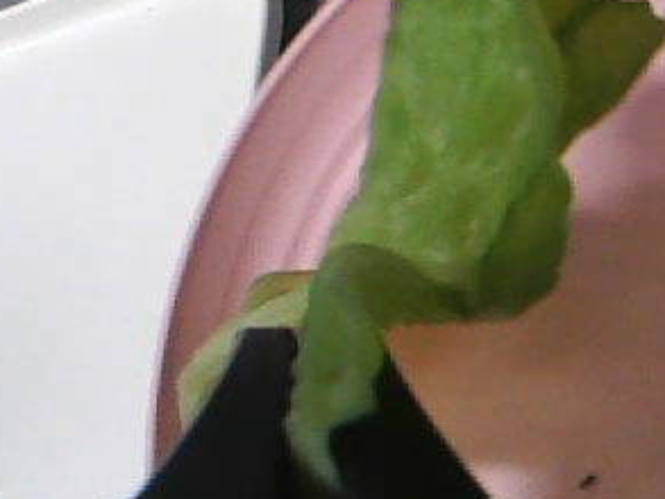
If I'm looking through this camera, how far away is the surface at (x=271, y=477)? Tell me briefly.
Looks like 3.5 inches.
Identify the one closer to the camera: the surface at (x=550, y=423) or the surface at (x=246, y=130). Answer in a sentence.
The surface at (x=550, y=423) is in front.
in the picture how much farther away the surface at (x=507, y=463) is than the surface at (x=452, y=48)
Answer in a sentence.
It's 3.8 inches deeper.
Distance from the surface at (x=452, y=48) to the surface at (x=507, y=463)? Tell me briefly.
Roughly 4.5 inches.
How far away does the surface at (x=564, y=41) sit from the point where this was shot? Answer in a sentence.
It's 5.0 inches away.
